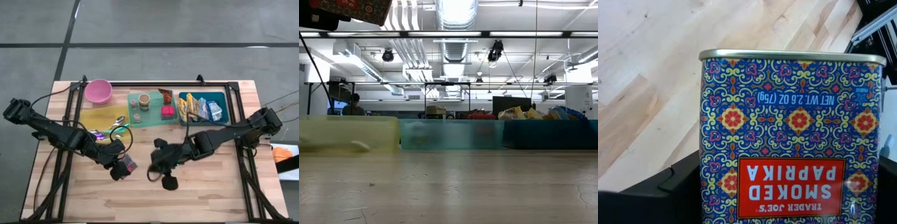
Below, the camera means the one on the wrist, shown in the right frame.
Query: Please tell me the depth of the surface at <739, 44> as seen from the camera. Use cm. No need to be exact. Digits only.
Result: 32
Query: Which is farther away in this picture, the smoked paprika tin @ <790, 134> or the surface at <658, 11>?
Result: surface at <658, 11>
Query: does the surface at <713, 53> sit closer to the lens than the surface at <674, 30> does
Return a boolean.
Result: true
